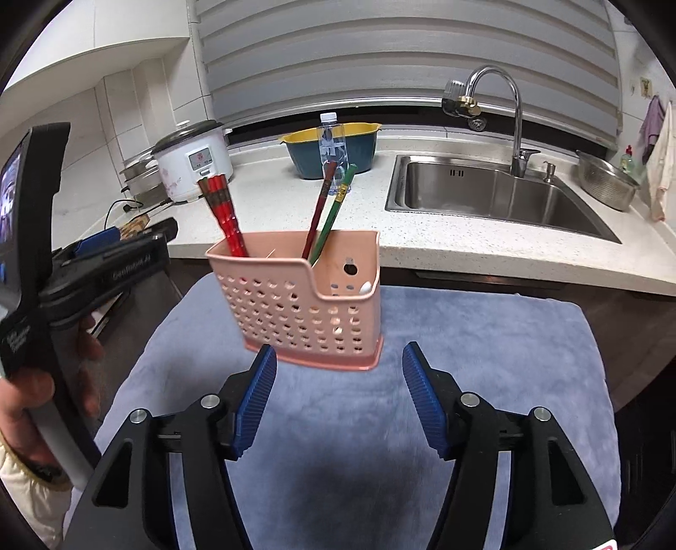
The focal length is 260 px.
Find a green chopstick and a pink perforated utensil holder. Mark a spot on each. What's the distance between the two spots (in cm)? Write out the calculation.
Green chopstick: at (325, 229), depth ≈ 25.2 cm
Pink perforated utensil holder: at (313, 314), depth ≈ 25.1 cm
Gap across the image ≈ 8.2 cm
Depth gap = 25.2 − 25.1 = 0.1 cm
Straight-line distance = √(gap across the image² + depth gap²) = √(8.2² + 0.1²) = 8.2 cm
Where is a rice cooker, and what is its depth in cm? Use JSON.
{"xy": [193, 153], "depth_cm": 59.4}
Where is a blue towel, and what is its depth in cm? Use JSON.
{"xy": [341, 468], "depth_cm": 20.1}
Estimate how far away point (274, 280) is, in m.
0.239
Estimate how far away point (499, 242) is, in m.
0.355
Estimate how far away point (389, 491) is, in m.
0.176
